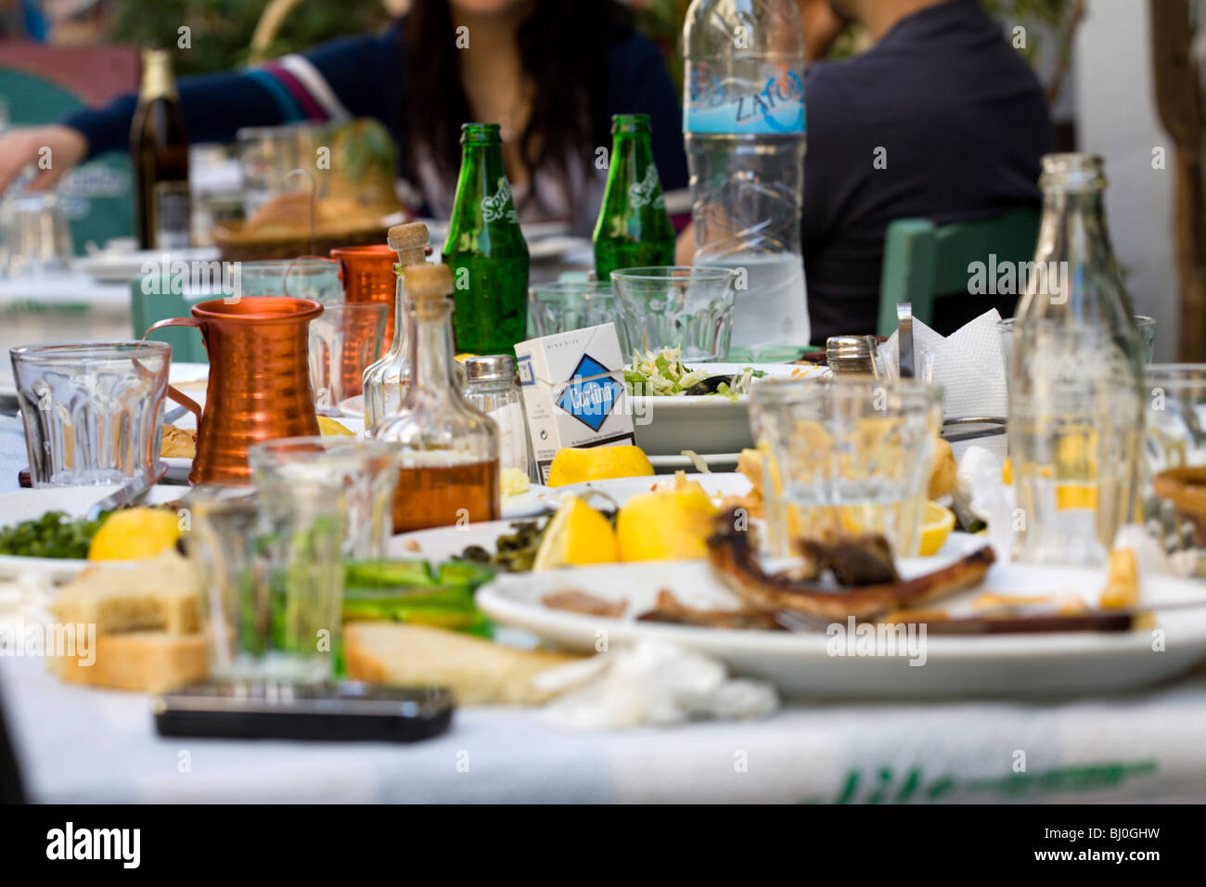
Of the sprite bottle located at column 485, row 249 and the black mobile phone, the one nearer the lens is the black mobile phone.
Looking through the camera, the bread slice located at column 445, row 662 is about 0.838 m away.
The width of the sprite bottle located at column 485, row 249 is 0.059 m.
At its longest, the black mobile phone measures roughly 0.114 m.
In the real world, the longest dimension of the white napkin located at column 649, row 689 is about 0.095 m.
